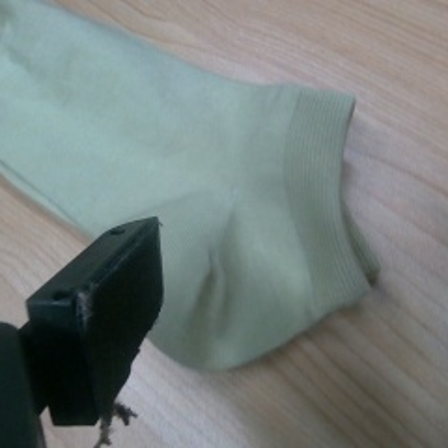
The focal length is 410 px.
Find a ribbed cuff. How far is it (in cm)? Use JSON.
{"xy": [323, 107], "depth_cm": 12.4}
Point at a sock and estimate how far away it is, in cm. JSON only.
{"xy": [127, 137], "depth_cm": 14.3}
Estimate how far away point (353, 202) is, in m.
0.141
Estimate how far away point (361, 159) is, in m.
0.146
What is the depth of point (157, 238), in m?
0.094
